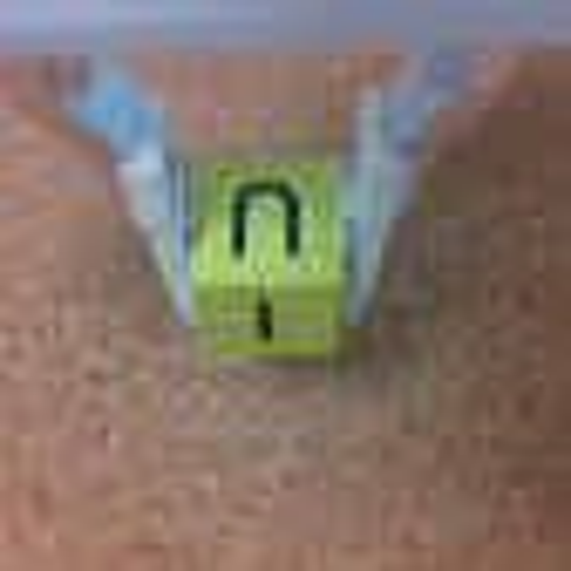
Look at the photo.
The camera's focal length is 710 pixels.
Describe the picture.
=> A gripper with two pale fingers holds a yellow-green cube with dark markings above a speckled brown surface.
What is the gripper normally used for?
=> It is used for grasping and holding objects.
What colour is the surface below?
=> The surface is a speckled brown.
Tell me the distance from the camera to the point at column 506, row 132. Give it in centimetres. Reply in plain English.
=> Seen from the camera, the point at column 506, row 132 lies at a depth of 28.1 cm.
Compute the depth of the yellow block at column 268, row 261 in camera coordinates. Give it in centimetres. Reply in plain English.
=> From the viewpoint of this photo, the yellow block at column 268, row 261 is 16.8 cm away.
